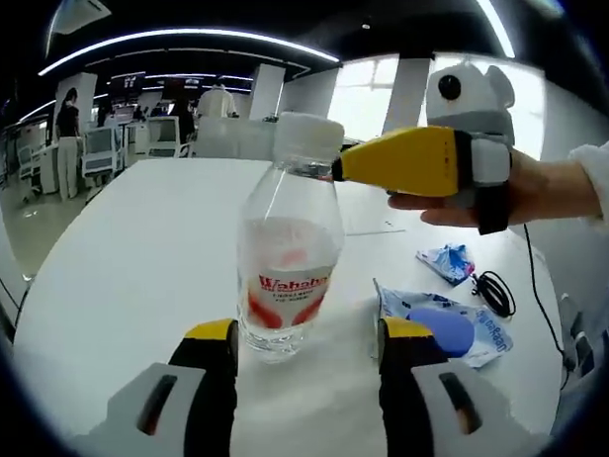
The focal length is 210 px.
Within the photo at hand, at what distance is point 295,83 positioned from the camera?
17.675 ft

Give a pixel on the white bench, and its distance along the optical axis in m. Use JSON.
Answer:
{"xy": [134, 261], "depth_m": 0.200}

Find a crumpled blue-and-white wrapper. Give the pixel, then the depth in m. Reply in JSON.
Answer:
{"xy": [451, 325], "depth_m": 0.190}

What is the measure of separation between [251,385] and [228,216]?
290 millimetres

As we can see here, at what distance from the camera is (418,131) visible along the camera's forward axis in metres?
0.071

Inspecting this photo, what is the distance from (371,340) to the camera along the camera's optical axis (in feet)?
0.601

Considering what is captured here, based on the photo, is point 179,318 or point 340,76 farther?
point 340,76

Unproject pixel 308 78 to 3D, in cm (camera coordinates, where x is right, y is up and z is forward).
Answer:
(10.2, 418.9, 474.8)

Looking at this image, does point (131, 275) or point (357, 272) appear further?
point (357, 272)

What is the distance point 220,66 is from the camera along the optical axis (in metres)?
4.059

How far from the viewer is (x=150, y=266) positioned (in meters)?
0.203

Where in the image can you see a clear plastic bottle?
(286, 261)

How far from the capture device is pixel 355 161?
78 mm

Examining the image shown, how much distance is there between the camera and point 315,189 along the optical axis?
0.091 metres

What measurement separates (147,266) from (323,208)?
0.236 metres

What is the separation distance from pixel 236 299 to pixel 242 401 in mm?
109

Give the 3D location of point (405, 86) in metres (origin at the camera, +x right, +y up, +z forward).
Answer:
(1.500, 2.126, 2.311)

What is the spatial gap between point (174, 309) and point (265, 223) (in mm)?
158

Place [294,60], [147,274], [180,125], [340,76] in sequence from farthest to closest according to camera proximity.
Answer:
1. [294,60]
2. [340,76]
3. [180,125]
4. [147,274]

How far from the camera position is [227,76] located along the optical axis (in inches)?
172.67
